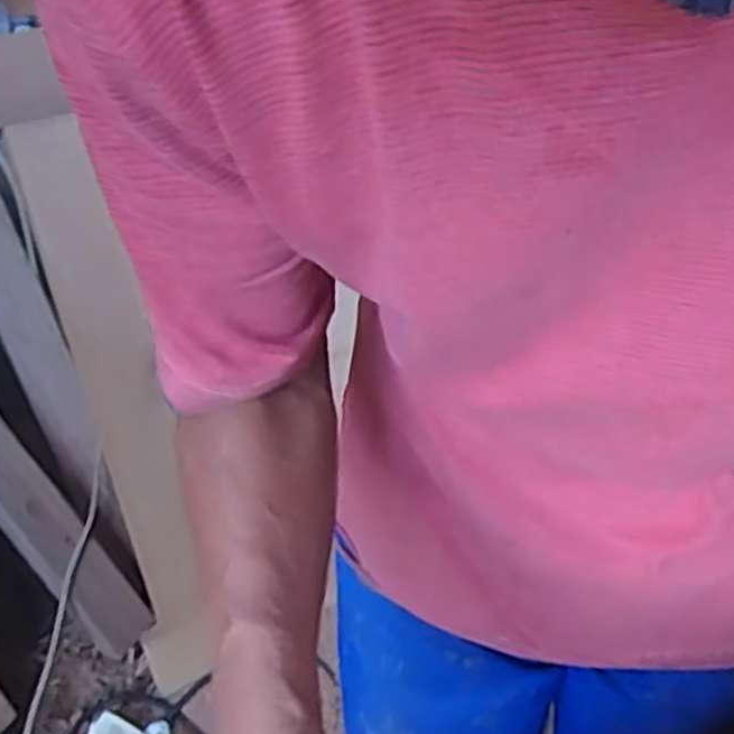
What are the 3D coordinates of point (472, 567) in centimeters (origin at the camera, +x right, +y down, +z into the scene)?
(6.8, 12.9, 56.7)

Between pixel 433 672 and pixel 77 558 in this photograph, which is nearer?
pixel 433 672

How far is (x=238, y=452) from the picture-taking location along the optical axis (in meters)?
0.421

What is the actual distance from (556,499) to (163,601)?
84.9cm

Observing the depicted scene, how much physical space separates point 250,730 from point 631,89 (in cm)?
27.8

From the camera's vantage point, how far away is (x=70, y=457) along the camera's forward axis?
1.384m

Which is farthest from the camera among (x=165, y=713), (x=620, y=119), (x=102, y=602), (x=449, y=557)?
(x=102, y=602)

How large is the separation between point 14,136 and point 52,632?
2.596 ft

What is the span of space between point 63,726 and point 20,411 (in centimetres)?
47.0

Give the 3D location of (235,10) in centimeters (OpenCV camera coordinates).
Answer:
(-3.8, -10.2, 24.6)

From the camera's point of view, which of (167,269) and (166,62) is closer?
(166,62)

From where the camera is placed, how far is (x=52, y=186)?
98.5 centimetres

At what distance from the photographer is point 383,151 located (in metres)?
0.273

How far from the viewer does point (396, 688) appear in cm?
64.9

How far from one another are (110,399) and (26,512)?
0.355m

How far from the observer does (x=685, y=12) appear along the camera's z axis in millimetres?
209

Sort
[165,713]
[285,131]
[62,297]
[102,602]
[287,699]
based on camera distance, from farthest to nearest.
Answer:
[102,602] > [165,713] > [62,297] > [287,699] > [285,131]

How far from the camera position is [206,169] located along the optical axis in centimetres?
30.6

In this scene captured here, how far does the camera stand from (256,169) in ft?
0.945

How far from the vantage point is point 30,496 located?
1309 mm

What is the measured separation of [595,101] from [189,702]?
47.18 inches

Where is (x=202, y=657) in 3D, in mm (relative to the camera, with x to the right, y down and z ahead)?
(-230, 404, 1224)
